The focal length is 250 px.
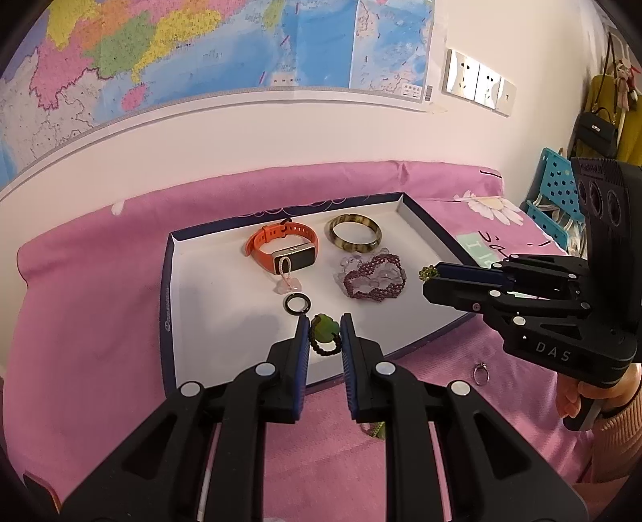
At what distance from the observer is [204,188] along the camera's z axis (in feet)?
0.928

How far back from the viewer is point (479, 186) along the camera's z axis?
471mm

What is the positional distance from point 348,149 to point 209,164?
19.9 centimetres

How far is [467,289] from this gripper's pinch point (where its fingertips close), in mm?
89

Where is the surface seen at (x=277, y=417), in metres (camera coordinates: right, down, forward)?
(-0.015, 0.050, 0.066)

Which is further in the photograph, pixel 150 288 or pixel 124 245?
pixel 124 245

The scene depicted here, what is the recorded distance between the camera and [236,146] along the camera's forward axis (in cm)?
27.9

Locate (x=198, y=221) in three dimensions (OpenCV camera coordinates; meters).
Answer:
(-0.166, -0.049, 0.295)

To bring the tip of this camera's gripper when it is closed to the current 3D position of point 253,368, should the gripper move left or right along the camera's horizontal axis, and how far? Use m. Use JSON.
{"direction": "left", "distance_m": 0.024}

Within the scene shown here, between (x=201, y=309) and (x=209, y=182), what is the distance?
174 mm

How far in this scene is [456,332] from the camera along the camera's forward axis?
20.1 centimetres

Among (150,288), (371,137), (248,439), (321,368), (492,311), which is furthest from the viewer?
(371,137)

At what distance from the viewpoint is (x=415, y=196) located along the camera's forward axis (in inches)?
16.02

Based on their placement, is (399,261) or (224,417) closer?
(224,417)

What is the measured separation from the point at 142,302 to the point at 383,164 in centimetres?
37.8

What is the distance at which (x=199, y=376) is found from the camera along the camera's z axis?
15.4 centimetres

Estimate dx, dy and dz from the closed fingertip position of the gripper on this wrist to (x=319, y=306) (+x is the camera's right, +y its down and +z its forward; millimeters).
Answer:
(-3, 6, 82)

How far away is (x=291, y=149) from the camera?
0.311m

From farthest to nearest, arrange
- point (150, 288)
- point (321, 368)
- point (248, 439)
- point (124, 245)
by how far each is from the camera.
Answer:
point (124, 245) → point (150, 288) → point (321, 368) → point (248, 439)

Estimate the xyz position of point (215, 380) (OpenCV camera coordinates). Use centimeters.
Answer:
(-8.0, 9.0, 15.4)

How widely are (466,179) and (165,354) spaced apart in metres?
0.564

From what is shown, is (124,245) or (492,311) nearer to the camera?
(492,311)

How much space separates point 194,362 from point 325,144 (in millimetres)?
309

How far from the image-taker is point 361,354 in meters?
0.088

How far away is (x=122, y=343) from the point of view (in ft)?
0.520

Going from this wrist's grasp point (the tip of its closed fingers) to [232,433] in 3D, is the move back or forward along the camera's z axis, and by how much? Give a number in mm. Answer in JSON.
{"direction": "back", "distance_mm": 81}

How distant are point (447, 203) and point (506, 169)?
0.359 metres
